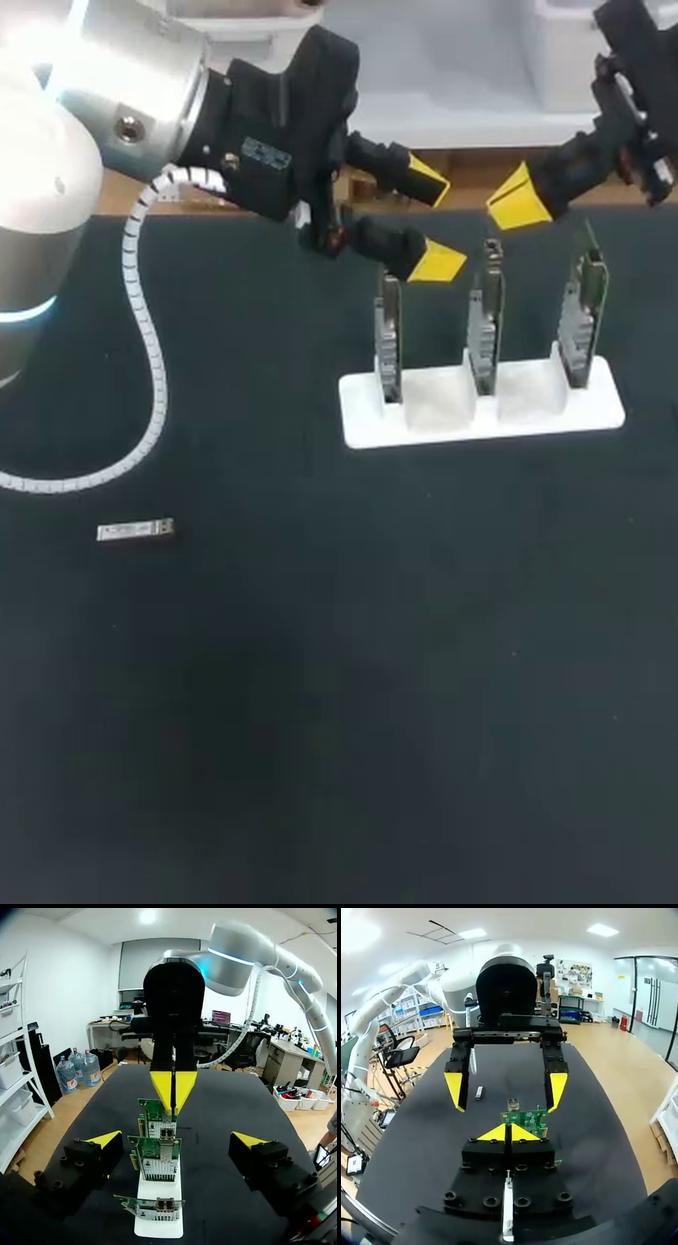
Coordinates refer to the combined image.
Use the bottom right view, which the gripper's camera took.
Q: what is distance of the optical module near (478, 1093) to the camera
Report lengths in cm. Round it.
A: About 44 cm from the camera.
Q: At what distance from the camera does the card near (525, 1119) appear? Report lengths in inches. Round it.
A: I'd estimate 8 in.
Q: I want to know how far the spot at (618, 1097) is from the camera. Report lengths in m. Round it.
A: 1.29 m.
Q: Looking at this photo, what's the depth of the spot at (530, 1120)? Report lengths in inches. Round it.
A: Around 8 in.
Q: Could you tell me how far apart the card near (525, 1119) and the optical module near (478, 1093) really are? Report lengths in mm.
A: My estimate is 263 mm.
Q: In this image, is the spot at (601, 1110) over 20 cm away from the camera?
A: yes
